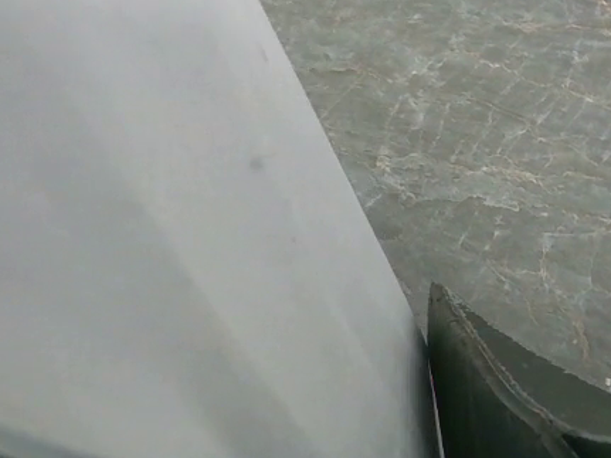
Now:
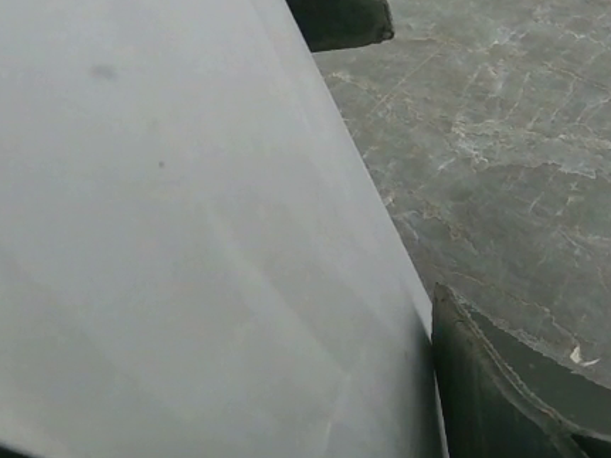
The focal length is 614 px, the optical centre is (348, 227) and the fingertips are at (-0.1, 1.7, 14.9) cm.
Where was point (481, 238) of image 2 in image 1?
[413, 277]
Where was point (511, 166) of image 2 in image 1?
[437, 201]
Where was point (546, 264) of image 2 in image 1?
[478, 301]
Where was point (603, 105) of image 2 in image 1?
[521, 136]
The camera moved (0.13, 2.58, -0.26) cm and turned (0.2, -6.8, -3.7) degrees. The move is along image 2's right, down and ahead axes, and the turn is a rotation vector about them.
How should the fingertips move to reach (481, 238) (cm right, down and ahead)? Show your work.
In image 1: (413, 277)
Lens distortion: small
Corrected for the turn = (413, 277) rotated by (-0.2, 6.8, 3.7) degrees = (484, 287)
Shift in y = 287 - 238 = 49 px
Pixels from centre = 287 - 227 = 60 px
Depth = (focal length * move down - pixels from centre * move ahead) / shift = (614 * 2.58 - 60 * (-0.26)) / 49 = (1584.12 - (-15.6)) / 49 = 1599.72 / 49 = 32.6 cm
Right of the camera = (x - centre x) * depth / focal length = (481 - 348) * 32.6 / 614 = 7.1 cm
Down from the camera = (y - centre y) * depth / focal length = (238 - 227) * 32.6 / 614 = 0.6 cm
From the fingertips = (right, down, depth) - fingertips = (7.1, 0.6, 32.6) - (-0.1, 1.7, 14.9) = (7.2, -1.1, 17.7) cm
Between the fingers? no
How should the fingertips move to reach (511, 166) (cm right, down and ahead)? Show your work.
In image 1: (437, 201)
Lens distortion: small
Corrected for the turn = (437, 201) rotated by (-0.2, 6.8, 3.7) degrees = (514, 211)
Shift in y = 211 - 166 = 45 px
Pixels from centre = 211 - 227 = -16 px
Depth = (focal length * move down - pixels from centre * move ahead) / shift = (614 * 2.58 - (-16) * (-0.26)) / 45 = (1584.12 - 4.16) / 45 = 1579.96 / 45 = 35.1 cm
Right of the camera = (x - centre x) * depth / focal length = (511 - 348) * 35.1 / 614 = 9.3 cm
Down from the camera = (y - centre y) * depth / focal length = (166 - 227) * 35.1 / 614 = -3.5 cm
From the fingertips = (right, down, depth) - fingertips = (9.3, -3.5, 35.1) - (-0.1, 1.7, 14.9) = (9.4, -5.2, 20.2) cm
Between the fingers? no
